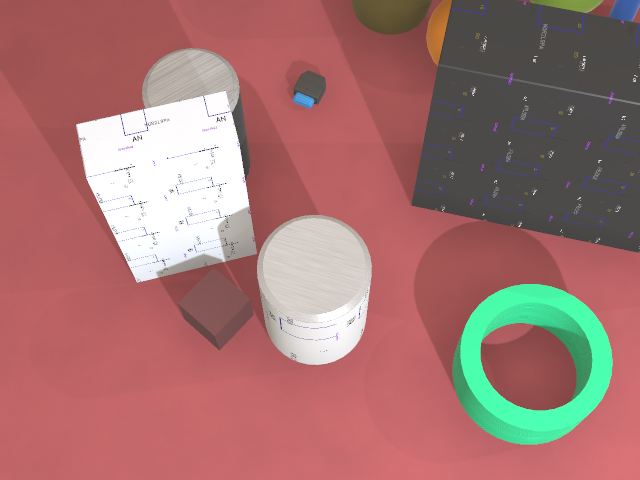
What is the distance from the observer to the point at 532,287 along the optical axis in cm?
73.8

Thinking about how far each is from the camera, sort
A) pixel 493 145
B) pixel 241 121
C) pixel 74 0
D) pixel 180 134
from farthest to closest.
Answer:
pixel 74 0, pixel 241 121, pixel 493 145, pixel 180 134

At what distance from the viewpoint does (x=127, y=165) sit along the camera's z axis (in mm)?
622

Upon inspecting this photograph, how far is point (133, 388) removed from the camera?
0.76 m

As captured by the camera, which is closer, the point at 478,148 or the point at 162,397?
the point at 478,148

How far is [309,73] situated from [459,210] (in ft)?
0.54

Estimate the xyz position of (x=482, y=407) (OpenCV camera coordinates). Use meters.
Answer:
(0.109, 0.112, 0.711)

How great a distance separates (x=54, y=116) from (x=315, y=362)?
0.960 feet

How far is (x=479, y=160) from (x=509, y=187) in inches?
1.60

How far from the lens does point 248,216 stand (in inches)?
28.79

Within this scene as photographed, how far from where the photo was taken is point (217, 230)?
29.13 inches

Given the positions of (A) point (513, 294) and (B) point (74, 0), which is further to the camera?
(B) point (74, 0)

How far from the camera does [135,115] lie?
0.63 metres

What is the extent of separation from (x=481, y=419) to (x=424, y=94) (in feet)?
0.88

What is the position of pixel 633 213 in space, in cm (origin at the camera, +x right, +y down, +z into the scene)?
(21.9, -1.9, 74.1)

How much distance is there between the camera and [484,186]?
0.76 metres

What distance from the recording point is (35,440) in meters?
0.75
